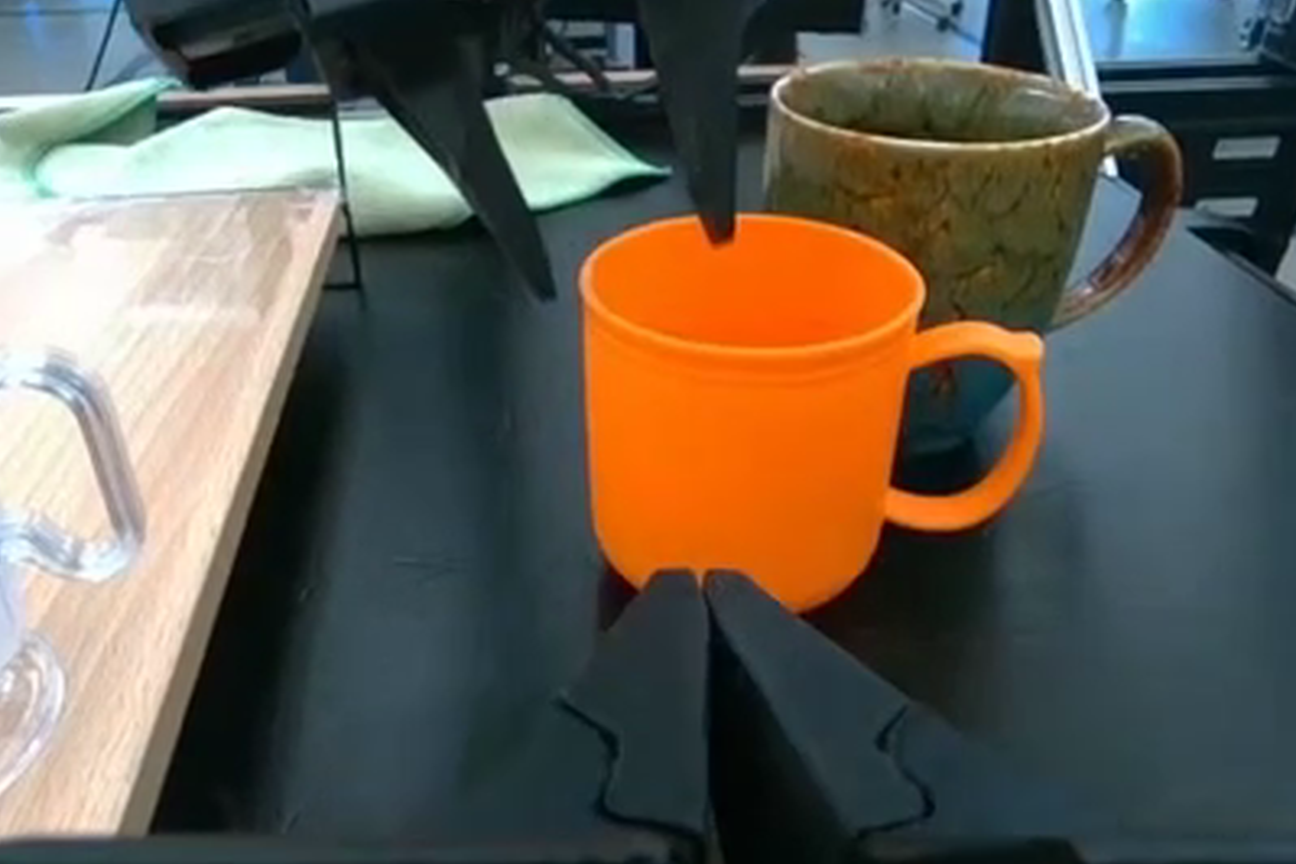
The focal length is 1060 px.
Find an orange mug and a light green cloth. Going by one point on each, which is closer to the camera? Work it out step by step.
Orange mug: at (787, 485), depth ≈ 25.2 cm
Light green cloth: at (82, 144), depth ≈ 58.8 cm
Depths: 25.2 < 58.8
Closer to the camera: orange mug
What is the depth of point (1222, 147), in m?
0.668
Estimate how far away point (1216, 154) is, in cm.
66.9
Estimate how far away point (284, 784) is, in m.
0.244
